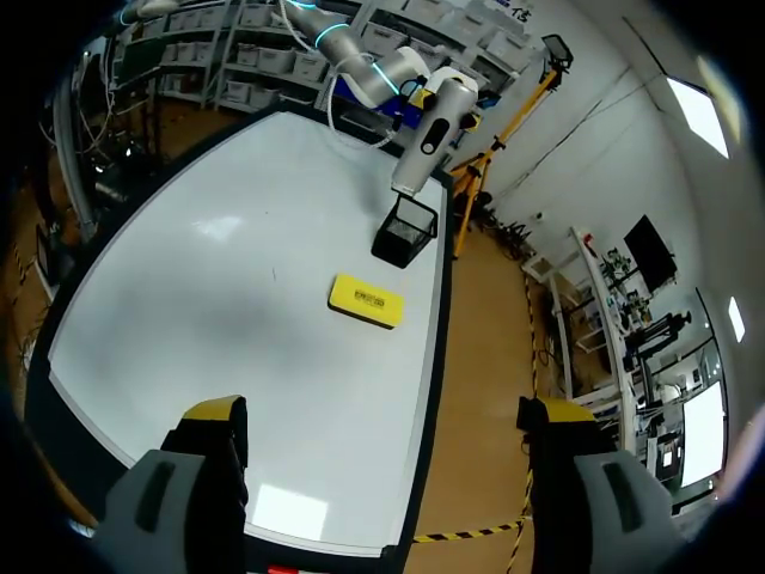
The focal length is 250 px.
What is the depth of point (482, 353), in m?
1.541
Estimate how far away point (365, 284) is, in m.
0.370
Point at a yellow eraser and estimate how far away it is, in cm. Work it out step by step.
Position in the image: (354, 298)
Edges: (333, 289), (402, 315)
Apparent size = √((402 − 333)² + (315 − 289)²) = 74 px
Real size ≈ 10.8 cm
Distance from the camera = focal length × real size ÷ apparent size = 250 × 10.8 ÷ 74 = 36.5 cm
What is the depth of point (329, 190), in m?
0.483
